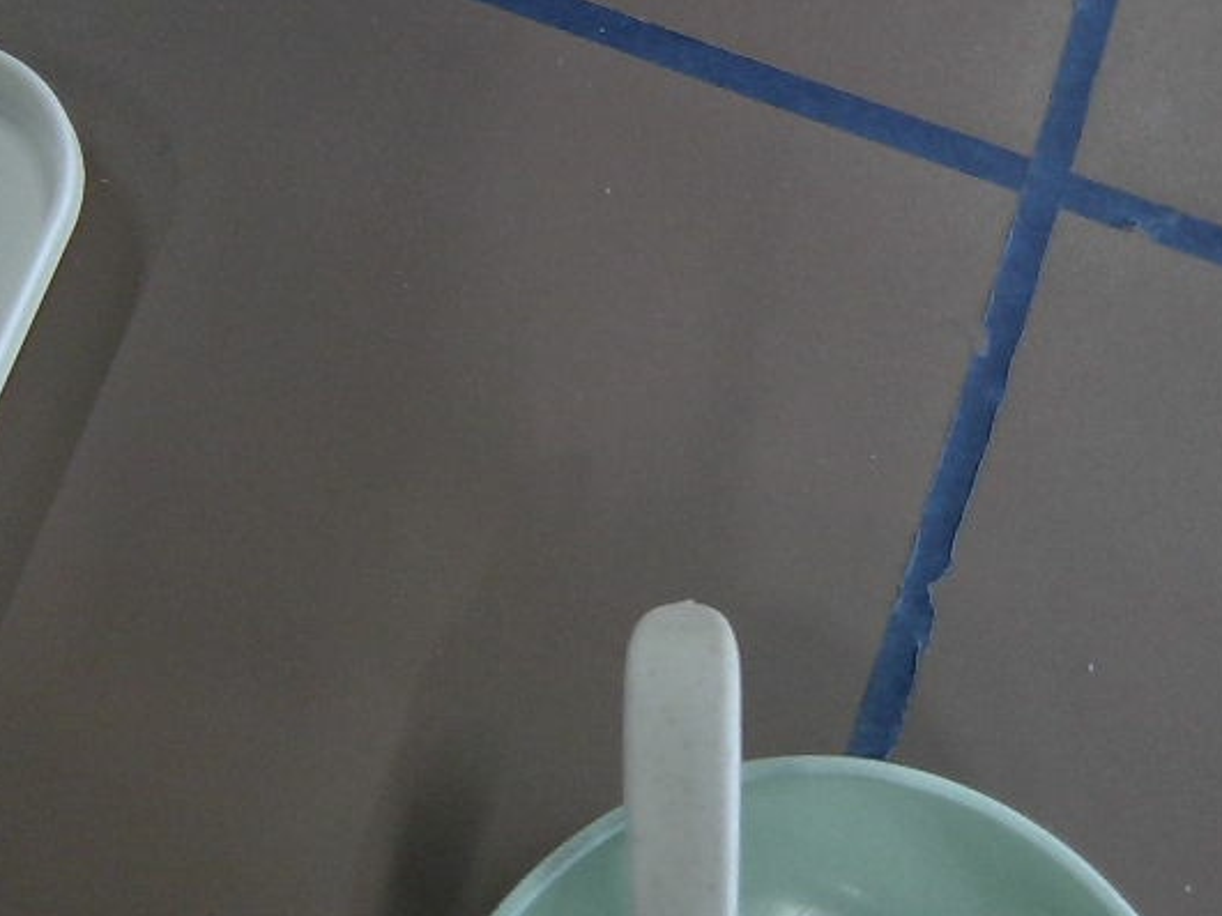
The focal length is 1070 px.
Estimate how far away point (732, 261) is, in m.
0.25
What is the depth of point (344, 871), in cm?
22.3
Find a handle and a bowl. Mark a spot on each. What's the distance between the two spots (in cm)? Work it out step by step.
Handle: pixel (684, 785), depth ≈ 15.0 cm
Bowl: pixel (979, 864), depth ≈ 20.0 cm
Offset in the image plane ≈ 6.6 cm
Depth offset = 20.0 − 15.0 = 5.0 cm
Distance = √(offset in the image plane² + depth offset²) = √(6.6² + 5.0²) = 8.3 cm
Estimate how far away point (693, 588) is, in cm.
23.7
